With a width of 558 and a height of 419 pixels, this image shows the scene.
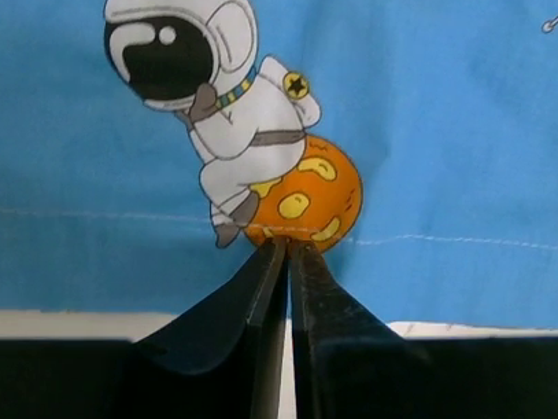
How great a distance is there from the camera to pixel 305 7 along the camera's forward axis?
138 mm

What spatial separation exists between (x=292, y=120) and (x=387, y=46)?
0.106 ft

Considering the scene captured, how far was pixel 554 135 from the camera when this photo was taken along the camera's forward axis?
15.7cm

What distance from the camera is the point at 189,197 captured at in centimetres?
14.6

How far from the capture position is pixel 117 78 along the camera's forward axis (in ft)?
0.446

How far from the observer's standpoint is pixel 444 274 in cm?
16.5

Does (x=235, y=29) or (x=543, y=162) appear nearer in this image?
(x=235, y=29)

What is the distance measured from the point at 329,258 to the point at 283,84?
0.050m

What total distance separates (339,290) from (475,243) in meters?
0.080

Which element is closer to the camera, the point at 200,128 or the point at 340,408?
the point at 340,408

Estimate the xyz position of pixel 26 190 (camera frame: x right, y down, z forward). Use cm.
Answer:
(-6.4, -0.5, 14.0)

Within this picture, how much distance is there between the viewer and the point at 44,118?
0.135 metres

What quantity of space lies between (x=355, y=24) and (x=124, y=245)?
86 millimetres

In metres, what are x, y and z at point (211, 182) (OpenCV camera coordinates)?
(-0.018, -0.007, 0.146)

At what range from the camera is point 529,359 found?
0.032 meters

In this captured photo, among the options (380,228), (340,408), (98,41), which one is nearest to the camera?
(340,408)

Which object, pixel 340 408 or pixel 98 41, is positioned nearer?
pixel 340 408

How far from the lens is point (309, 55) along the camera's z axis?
0.140m

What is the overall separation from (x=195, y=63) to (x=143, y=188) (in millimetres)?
35

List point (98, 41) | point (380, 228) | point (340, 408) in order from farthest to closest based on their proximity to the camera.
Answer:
1. point (380, 228)
2. point (98, 41)
3. point (340, 408)

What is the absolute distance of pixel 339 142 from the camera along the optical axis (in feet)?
0.484

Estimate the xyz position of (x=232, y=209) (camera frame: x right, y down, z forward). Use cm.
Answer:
(-1.3, 0.0, 14.8)

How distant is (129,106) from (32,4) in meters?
0.032
